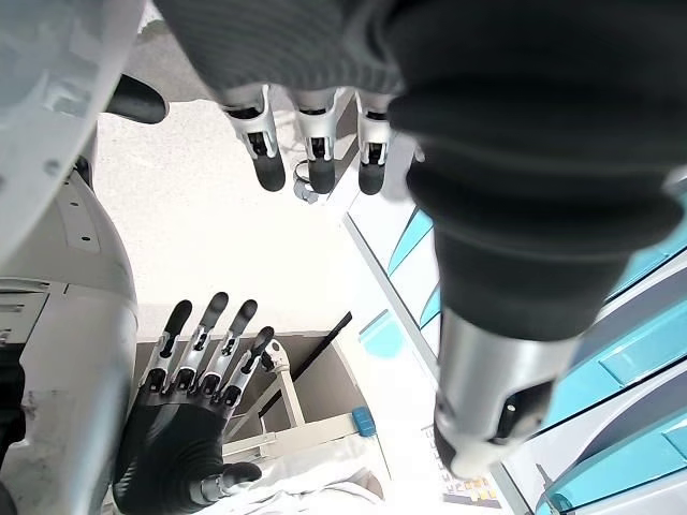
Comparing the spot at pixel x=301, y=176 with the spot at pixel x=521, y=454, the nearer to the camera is the spot at pixel x=521, y=454.
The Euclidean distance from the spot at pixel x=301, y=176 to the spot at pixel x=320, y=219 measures 21.7 centimetres.
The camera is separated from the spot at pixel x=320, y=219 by 102.0 centimetres.
